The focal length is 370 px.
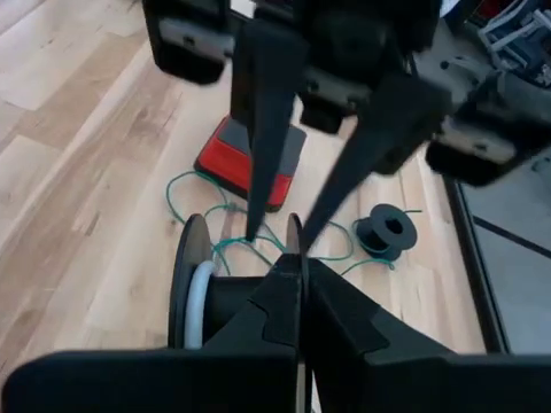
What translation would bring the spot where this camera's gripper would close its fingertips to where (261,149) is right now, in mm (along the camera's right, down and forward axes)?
(-14, -41, 31)

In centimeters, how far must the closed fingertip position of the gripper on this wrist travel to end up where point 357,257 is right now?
36.3

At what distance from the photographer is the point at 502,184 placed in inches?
98.93

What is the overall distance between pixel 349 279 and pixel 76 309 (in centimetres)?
28.4

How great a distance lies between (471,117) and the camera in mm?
165

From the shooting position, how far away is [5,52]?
1.336 feet

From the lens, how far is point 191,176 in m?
0.42

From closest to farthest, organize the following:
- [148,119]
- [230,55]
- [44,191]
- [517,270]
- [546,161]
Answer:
[230,55], [44,191], [148,119], [517,270], [546,161]

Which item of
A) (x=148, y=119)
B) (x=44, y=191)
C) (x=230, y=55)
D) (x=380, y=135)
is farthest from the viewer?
(x=148, y=119)

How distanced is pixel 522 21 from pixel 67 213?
12.346 feet

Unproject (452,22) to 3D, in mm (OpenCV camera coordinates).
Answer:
(1885, -1961, 3967)

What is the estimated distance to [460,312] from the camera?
482mm

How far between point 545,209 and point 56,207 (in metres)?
3.04

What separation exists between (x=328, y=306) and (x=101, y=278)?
28.9cm

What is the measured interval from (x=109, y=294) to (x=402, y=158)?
0.26 meters

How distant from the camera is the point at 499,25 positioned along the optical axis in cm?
304.8

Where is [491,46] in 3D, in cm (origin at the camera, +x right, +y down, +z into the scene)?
(177.7, -131.6, 306.8)

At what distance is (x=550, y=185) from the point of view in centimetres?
282.0

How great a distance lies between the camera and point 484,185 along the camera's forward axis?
18.8 centimetres

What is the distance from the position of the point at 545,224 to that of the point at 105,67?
9.232ft

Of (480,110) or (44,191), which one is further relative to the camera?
(44,191)

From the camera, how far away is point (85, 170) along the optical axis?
36.6 cm

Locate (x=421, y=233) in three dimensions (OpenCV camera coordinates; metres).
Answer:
(0.213, 0.039, 0.544)

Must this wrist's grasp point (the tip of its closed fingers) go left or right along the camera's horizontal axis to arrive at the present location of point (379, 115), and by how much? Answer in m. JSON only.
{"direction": "right", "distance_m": 0.032}

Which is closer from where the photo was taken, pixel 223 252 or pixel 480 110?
pixel 480 110

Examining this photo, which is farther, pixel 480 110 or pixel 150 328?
pixel 150 328

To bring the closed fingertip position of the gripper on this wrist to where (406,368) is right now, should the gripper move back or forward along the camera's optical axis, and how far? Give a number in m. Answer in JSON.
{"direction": "back", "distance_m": 0.063}
